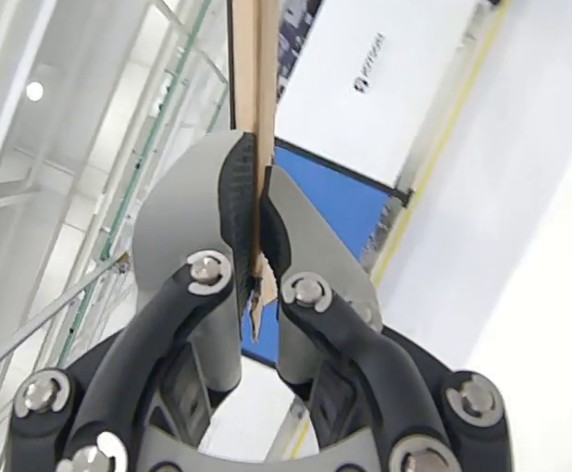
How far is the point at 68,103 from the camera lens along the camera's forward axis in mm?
4718

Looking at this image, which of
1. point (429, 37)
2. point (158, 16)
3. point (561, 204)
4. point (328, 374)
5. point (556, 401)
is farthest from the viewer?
point (158, 16)

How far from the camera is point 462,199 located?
2.187 metres

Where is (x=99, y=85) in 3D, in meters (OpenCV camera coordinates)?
(-2.159, -1.725, 4.828)

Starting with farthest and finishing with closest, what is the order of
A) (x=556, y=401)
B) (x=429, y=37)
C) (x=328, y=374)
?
(x=429, y=37), (x=556, y=401), (x=328, y=374)

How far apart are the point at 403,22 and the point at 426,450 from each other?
3029 millimetres

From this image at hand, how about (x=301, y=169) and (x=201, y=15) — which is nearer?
(x=301, y=169)

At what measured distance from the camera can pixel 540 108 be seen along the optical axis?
72.02 inches

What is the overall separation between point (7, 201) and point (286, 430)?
3.512m

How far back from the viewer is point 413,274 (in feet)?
7.889

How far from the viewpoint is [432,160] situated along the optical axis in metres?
2.746

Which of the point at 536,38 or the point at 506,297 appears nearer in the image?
the point at 506,297

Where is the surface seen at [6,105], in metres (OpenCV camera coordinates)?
(-2.422, -1.109, 3.551)

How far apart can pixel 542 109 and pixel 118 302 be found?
479.1cm

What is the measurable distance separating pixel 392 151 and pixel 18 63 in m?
3.378

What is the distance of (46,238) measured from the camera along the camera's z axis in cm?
489.2

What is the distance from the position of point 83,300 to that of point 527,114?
15.552 feet

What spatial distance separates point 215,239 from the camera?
100 mm

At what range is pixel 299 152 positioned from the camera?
9.141ft

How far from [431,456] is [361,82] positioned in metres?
2.879

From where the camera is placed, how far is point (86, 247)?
511.1cm

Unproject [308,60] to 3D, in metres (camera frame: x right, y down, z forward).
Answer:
(0.148, -1.100, 2.701)

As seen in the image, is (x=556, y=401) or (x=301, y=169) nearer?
(x=556, y=401)
